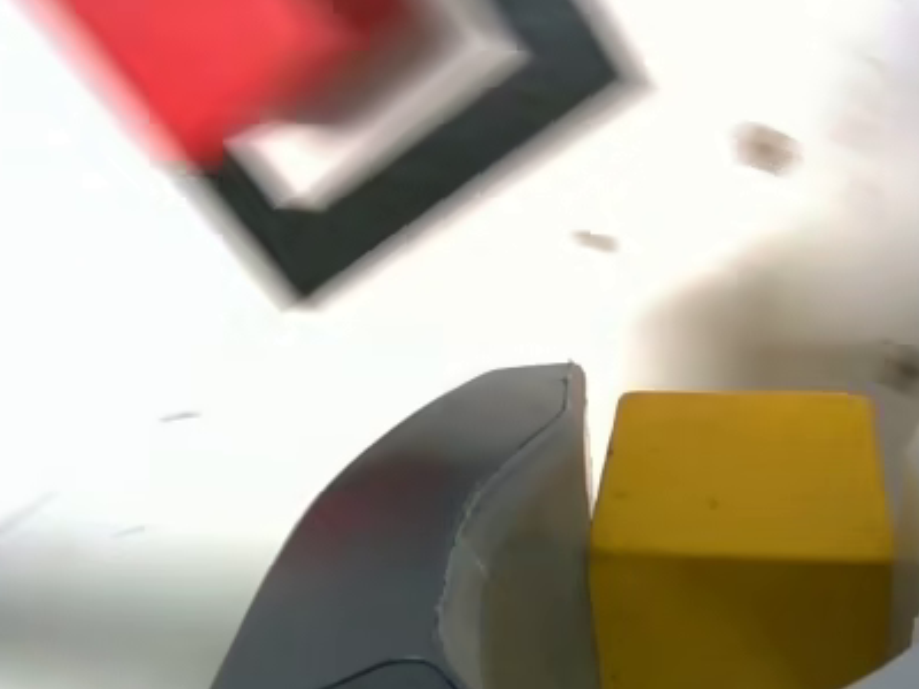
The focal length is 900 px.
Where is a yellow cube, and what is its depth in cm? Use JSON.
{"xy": [743, 561], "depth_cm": 11.0}
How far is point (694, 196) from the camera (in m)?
0.179
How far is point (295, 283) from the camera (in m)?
0.210
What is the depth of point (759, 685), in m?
0.122
